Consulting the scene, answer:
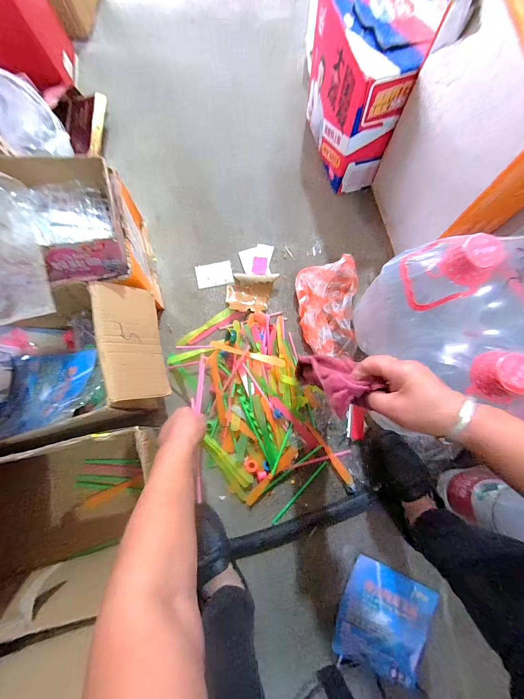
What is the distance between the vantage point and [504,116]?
1.306 ft

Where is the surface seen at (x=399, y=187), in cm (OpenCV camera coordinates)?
(30.3, -35.5, 65.1)

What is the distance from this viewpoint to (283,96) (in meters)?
0.85

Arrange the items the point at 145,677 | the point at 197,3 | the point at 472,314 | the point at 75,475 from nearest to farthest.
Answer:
1. the point at 145,677
2. the point at 472,314
3. the point at 75,475
4. the point at 197,3

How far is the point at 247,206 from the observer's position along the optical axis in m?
0.77

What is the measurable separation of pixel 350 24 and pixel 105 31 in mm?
812

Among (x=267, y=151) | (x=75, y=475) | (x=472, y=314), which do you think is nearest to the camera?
(x=472, y=314)

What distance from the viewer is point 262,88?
2.823 feet

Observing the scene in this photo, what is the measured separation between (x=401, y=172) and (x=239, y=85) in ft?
1.91

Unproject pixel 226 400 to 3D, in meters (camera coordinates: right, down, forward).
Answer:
(-0.077, 0.111, 0.646)

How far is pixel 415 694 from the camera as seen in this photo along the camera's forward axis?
0.52 m

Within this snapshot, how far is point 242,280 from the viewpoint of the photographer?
724 millimetres

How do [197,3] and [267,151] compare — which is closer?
[267,151]

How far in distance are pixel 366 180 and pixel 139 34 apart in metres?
0.85

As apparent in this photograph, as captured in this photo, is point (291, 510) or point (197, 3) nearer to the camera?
point (291, 510)

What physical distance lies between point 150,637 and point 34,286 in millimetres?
413

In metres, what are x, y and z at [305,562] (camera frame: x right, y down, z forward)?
(0.086, 0.425, 0.592)

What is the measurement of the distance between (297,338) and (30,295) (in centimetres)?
50.2

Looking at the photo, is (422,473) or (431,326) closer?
(431,326)

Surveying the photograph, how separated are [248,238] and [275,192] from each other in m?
0.15

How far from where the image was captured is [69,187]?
539 mm

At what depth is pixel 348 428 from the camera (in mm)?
647

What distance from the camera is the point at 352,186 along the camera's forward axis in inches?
29.76
